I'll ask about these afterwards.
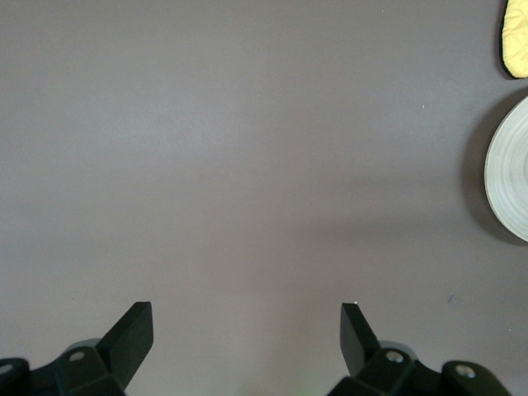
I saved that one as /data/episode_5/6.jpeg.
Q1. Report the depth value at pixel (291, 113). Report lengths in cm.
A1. 58.1

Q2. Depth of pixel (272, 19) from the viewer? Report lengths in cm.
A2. 55.8

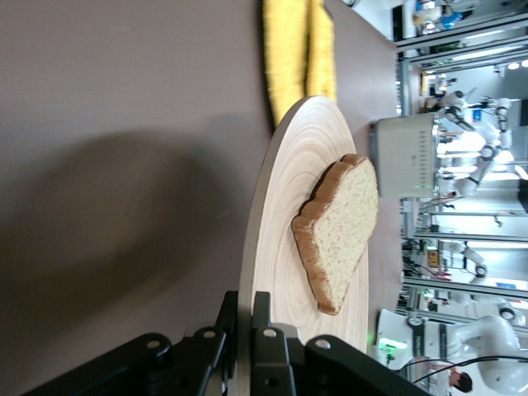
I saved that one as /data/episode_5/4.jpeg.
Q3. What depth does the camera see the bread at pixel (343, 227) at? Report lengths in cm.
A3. 26.4

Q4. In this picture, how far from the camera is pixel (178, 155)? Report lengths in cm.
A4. 27.8

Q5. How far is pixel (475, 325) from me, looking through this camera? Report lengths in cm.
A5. 103.3

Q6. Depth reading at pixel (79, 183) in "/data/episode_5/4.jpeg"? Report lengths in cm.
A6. 20.2

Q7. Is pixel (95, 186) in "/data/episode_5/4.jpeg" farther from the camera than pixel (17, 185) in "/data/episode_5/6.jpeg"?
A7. no

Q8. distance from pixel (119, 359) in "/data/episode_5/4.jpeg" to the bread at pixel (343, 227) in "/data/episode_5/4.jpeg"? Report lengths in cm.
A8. 19.8

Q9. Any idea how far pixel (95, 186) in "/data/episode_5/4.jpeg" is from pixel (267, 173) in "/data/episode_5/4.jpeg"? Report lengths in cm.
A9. 12.2

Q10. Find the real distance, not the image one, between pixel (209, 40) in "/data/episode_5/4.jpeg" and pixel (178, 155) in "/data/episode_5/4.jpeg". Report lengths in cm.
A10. 12.7

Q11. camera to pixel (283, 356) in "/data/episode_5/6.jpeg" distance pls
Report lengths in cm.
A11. 65.8

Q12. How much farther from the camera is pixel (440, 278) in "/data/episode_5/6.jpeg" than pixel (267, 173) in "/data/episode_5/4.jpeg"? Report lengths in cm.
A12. 45.3

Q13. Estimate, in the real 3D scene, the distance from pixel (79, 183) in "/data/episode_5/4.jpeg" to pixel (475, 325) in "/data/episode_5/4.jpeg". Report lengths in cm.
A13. 122.5

